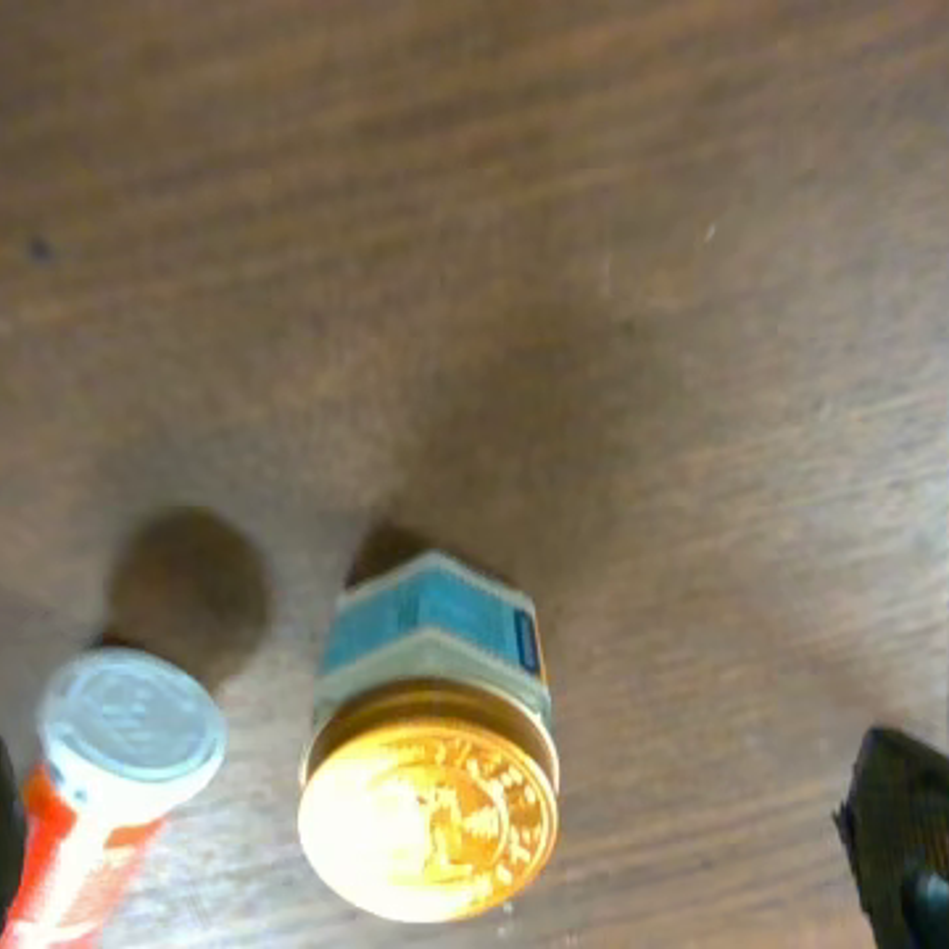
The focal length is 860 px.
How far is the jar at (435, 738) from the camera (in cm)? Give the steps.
Actual size ≈ 3.7 cm
Endpoints: (315, 738), (549, 738)
Apparent size = 549 - 315 = 234 px
Depth = focal length · actual size / apparent size = 860 · 3.7 / 234 = 13.6 cm
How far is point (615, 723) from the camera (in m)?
0.18
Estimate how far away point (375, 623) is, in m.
0.15
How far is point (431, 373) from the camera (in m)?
0.16
